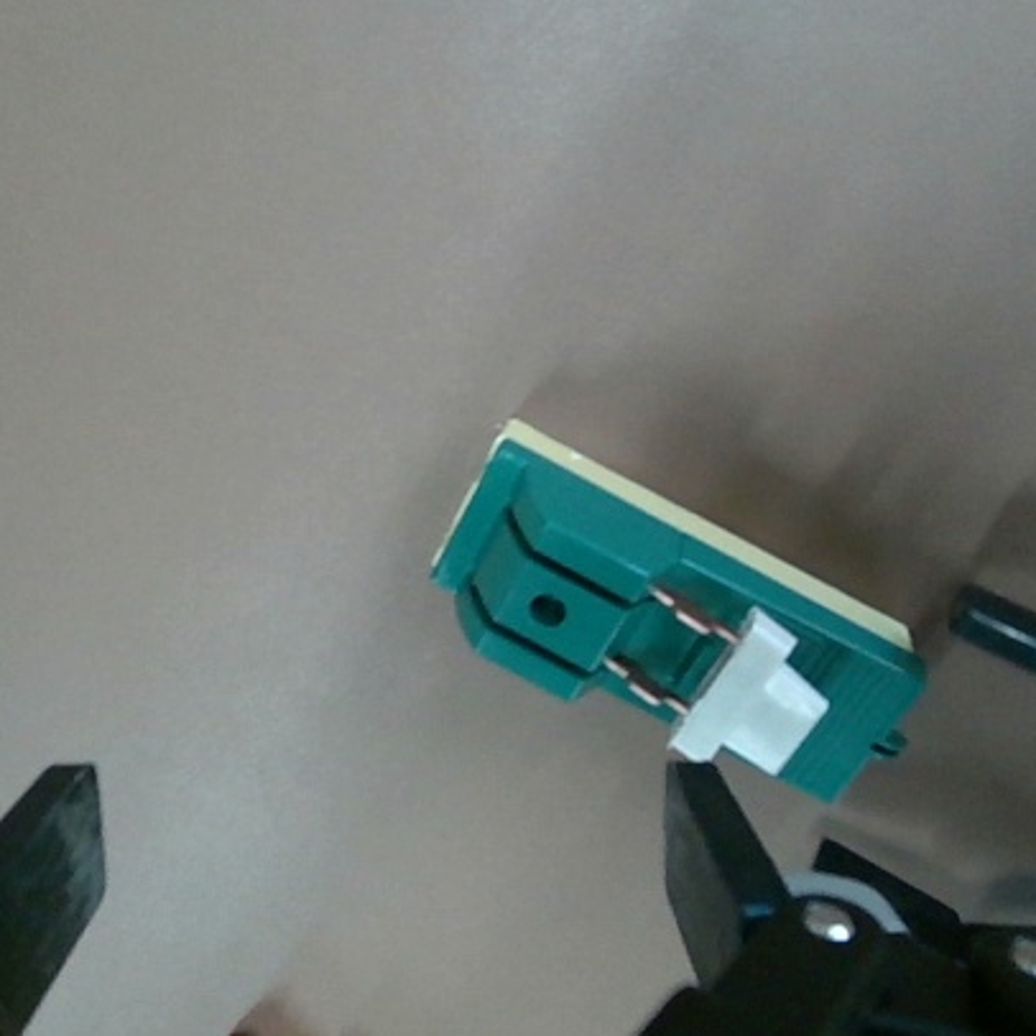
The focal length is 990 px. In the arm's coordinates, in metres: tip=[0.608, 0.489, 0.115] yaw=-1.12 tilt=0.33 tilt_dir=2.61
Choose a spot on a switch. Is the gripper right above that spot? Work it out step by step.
Switch: pixel (646, 598)
Spot straight below the gripper: (486, 600)
Error right in the image ≈ 0.036 m
Error up in the image ≈ -0.001 m
Image right, in the arm's axes = (cos(yaw), sin(yaw)) = (cos(-1.12), sin(-1.12)) = (0.436, -0.900)
Image up, in the arm's axes = (-sin(yaw), cos(yaw)) = (0.900, 0.436)
Move = error right × image right + error up × image up = 0.036 × (0.436, -0.900) + (-0.001) × (0.900, 0.436) = (0.015, -0.033) m
Goal = tip + move = (0.608, 0.489) + (0.015, -0.033) = (0.623, 0.456) m
Distance to move = √(0.015² + (-0.033)²) = 0.036 m
Lined up (within 0.02 m)? 0.036 ≥ 0.02, so no
